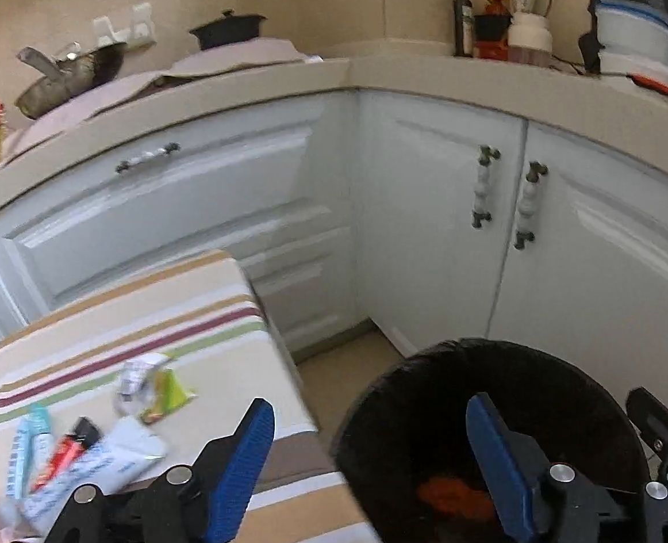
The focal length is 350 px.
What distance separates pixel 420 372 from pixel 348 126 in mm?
553

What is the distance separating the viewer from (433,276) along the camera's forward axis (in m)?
0.643

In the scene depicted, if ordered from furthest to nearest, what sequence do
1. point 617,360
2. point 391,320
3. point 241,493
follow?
point 391,320
point 617,360
point 241,493

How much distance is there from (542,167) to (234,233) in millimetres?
568

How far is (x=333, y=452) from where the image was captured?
8.98 inches

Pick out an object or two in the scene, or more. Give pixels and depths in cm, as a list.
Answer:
- beige counter (422, 79): 46.0 cm
- blue-white packet (95, 470): 13.9 cm
- striped table (146, 309): 30.0 cm
- black bin (405, 383): 29.8 cm

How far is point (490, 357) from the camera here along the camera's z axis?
307 millimetres

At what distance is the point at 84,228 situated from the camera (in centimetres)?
53.6

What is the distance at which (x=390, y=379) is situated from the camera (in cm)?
28.9

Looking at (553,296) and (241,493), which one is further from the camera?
(553,296)

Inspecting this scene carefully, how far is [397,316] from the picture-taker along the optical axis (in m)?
0.831

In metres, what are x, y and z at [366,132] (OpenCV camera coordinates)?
(0.061, -0.287, 0.685)

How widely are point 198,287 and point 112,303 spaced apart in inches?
4.08

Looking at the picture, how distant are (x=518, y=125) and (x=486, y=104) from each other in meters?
0.047

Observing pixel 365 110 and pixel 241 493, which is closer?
pixel 241 493

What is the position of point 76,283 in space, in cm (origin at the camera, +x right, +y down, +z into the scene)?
(-52.0, 0.6, 57.1)

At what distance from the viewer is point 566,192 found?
0.334m

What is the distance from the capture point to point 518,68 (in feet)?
0.992
